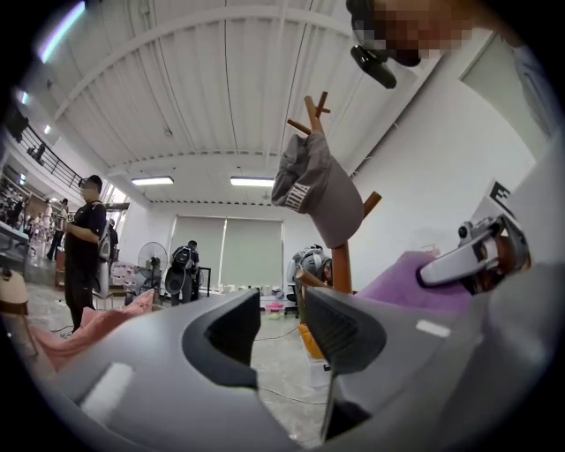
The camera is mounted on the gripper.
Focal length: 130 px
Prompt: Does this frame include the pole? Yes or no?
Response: yes

